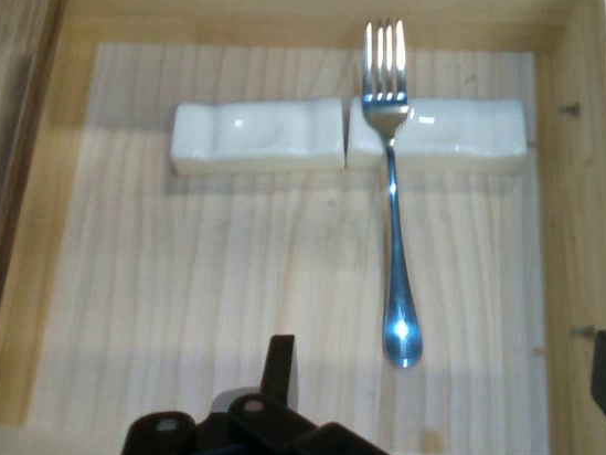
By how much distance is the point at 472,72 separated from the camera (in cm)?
42.8

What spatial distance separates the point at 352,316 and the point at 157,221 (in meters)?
0.13

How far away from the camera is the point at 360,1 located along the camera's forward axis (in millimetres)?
397

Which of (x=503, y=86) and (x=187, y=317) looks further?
(x=503, y=86)

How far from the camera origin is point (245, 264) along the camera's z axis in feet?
1.30

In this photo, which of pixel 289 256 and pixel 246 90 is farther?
pixel 246 90

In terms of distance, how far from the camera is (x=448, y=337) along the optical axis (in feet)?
1.22

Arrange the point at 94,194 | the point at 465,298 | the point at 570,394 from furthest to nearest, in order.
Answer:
the point at 94,194 → the point at 465,298 → the point at 570,394

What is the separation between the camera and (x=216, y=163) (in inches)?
15.98

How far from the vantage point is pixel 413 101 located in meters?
0.41

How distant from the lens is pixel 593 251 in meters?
0.32

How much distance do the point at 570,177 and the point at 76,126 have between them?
30.2cm

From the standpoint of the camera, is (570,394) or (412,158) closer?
(570,394)

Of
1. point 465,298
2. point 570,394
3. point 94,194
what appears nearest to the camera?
point 570,394

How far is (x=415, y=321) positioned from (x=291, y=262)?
0.264 feet

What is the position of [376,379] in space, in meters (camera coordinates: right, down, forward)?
(0.041, 0.084, 0.368)

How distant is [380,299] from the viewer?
1.257 feet

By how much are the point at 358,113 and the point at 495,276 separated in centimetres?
12.6

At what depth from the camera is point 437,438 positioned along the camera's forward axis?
354 mm

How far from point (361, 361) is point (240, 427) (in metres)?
0.26

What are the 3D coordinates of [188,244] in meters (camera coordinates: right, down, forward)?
(-0.069, 0.010, 0.405)

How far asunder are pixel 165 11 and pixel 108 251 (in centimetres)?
15.2

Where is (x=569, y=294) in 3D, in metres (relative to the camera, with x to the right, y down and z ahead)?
(0.139, 0.035, 0.348)
